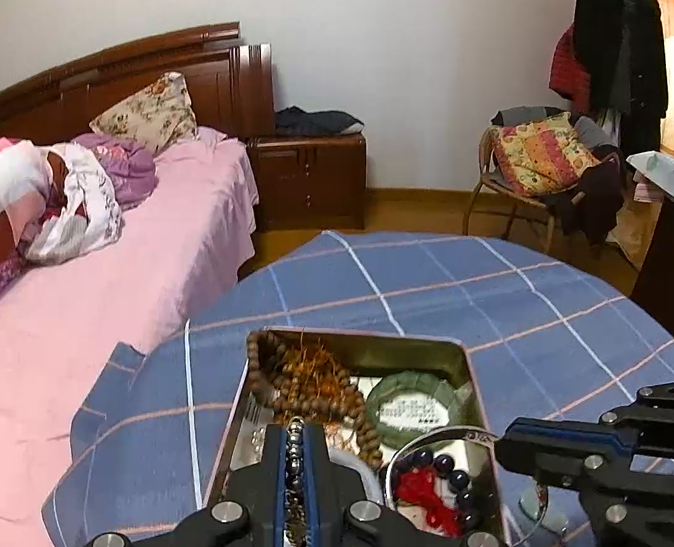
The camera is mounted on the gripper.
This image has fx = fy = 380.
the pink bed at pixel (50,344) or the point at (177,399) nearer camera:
the point at (177,399)
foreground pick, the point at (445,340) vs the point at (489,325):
the point at (445,340)
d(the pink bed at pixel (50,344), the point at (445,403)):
607 mm
